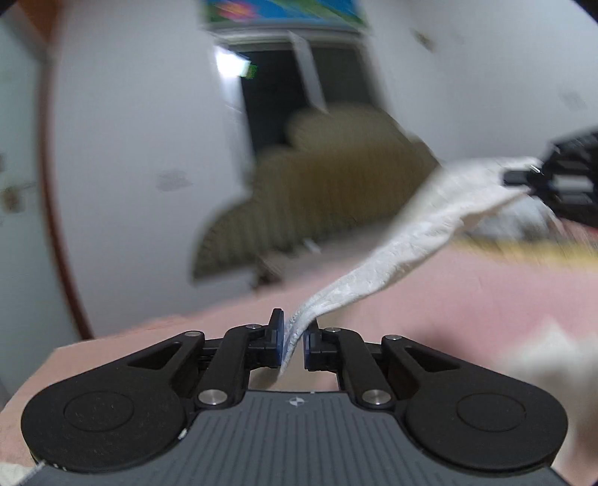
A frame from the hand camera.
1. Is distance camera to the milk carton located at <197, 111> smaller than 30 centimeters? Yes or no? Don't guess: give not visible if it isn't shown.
not visible
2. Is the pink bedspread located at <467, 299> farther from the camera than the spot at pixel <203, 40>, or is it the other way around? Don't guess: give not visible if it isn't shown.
The spot at pixel <203, 40> lies farther out.
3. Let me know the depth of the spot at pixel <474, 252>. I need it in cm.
About 63 centimeters from the camera.
